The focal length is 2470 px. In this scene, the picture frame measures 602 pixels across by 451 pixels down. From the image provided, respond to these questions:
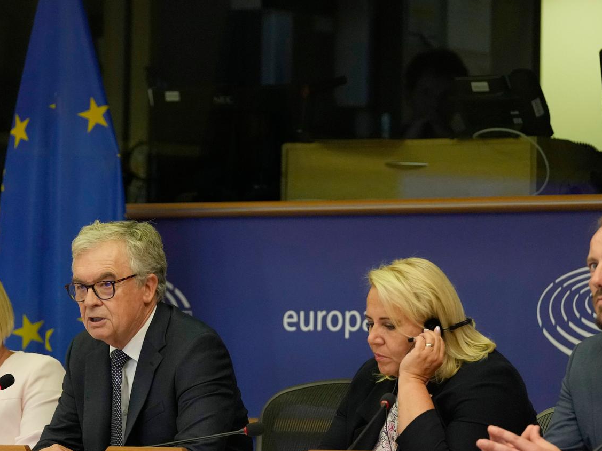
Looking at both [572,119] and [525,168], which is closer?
[525,168]

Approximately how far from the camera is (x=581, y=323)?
7.82 meters

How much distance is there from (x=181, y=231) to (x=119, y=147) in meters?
3.44

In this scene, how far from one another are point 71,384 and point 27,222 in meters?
1.89

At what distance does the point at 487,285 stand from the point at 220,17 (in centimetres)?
553

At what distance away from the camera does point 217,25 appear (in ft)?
43.7

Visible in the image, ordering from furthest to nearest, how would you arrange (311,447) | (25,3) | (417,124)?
(25,3) → (417,124) → (311,447)

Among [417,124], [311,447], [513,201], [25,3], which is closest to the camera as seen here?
[311,447]

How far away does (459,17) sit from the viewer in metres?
13.3

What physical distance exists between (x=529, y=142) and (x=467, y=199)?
0.89m

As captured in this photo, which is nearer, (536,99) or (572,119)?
(536,99)

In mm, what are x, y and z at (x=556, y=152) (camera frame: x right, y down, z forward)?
(949, -271, 9170)

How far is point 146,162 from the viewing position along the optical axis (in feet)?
41.0

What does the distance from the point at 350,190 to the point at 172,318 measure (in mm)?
2515

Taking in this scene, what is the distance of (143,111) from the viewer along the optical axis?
12.7 m

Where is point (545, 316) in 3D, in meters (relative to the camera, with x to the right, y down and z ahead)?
(0.78, 0.29, 7.88)

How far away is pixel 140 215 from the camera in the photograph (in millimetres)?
8726

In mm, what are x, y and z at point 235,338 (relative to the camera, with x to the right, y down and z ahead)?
(-225, 388, 8455)

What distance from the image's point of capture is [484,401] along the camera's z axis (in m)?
5.80

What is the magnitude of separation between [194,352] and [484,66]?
6803 millimetres

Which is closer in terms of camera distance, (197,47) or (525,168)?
(525,168)

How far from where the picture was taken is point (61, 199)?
869 cm

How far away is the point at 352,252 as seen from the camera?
329 inches
